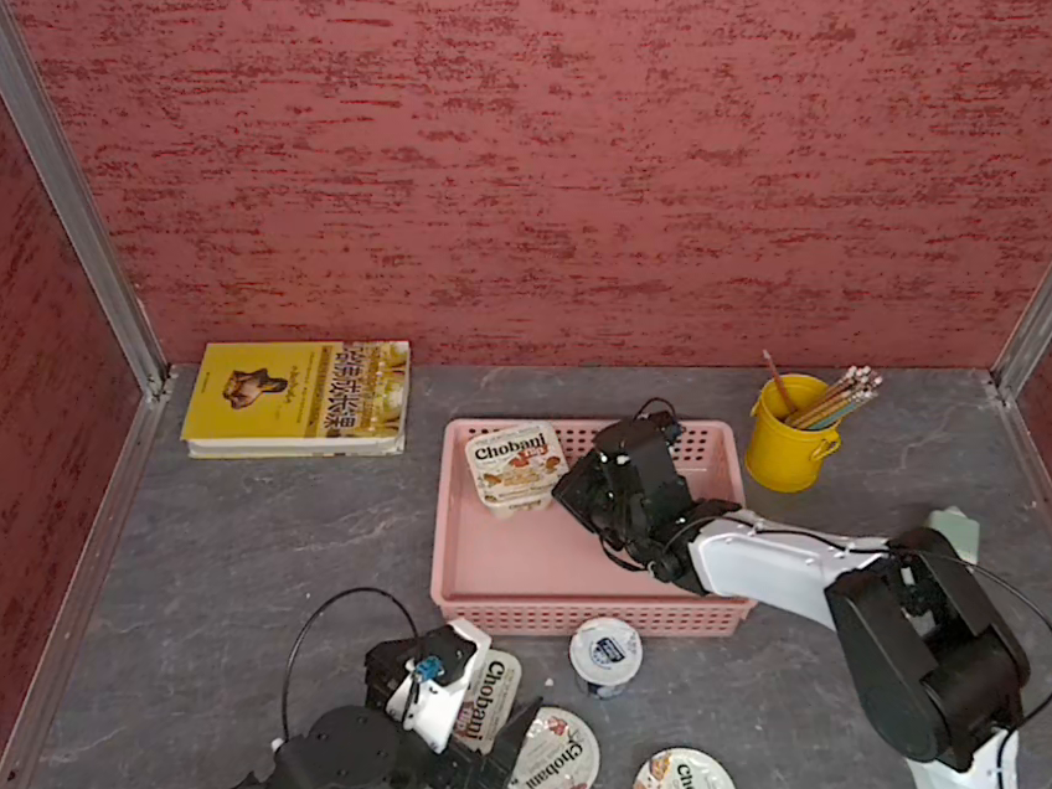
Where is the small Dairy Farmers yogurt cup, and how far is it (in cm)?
(606, 651), 90.5 cm
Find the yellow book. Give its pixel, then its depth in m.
(245, 400), 1.150 m
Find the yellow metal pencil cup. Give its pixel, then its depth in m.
(784, 455), 1.061 m
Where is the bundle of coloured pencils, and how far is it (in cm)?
(855, 387), 99.2 cm
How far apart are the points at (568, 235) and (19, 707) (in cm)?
81.8
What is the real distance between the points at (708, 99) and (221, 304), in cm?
67.3
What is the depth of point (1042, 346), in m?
1.20
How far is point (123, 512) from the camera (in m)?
1.12
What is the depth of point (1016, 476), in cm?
114.5
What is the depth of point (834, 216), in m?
1.08
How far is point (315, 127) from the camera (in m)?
0.98
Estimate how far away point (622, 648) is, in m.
0.91
